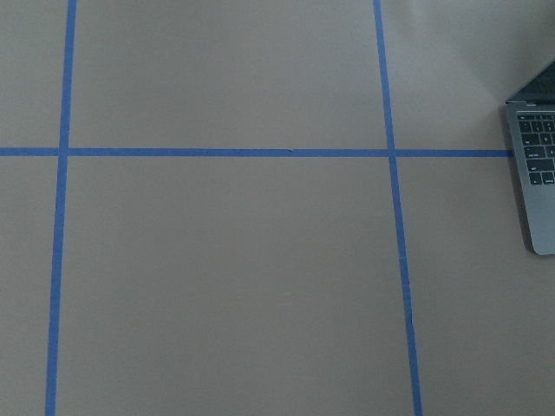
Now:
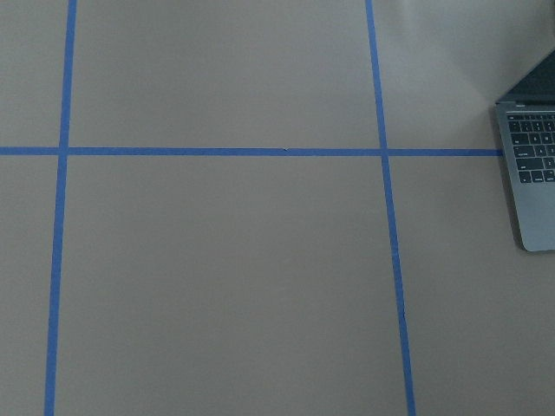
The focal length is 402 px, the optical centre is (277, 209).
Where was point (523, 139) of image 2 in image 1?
[533, 140]
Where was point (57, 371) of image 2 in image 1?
[58, 377]
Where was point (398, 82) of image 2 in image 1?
[406, 81]
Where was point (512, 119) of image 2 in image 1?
[522, 119]
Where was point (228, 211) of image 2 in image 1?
[232, 214]
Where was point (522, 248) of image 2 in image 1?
[532, 251]
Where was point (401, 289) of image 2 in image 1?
[408, 293]
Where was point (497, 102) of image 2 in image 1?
[507, 102]
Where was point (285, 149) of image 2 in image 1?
[291, 150]
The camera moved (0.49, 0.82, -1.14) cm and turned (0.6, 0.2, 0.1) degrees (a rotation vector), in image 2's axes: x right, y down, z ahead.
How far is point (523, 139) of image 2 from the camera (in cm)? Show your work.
Same point in image 1: (533, 140)
Lens distortion: small
Corrected for the turn = (533, 140) rotated by (-0.6, -0.2, -0.1) degrees = (530, 144)
Parallax in x = 530 - 523 = 7 px, too small to triangulate
Estimated depth ~ 56.9 cm
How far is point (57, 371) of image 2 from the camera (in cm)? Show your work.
Same point in image 1: (58, 377)
Lens distortion: small
Corrected for the turn = (58, 377) rotated by (-0.6, -0.2, -0.1) degrees = (55, 383)
Parallax in y = 383 - 371 = 12 px
Pixels from centre = 383 - 209 = 174 px
Depth = (focal length * move down - pixels from centre * move ahead) / parallax = (402 * 0.82 - 174 * (-1.14)) / 12 = (329.64 - (-198.36)) / 12 = 528 / 12 = 44.0 cm
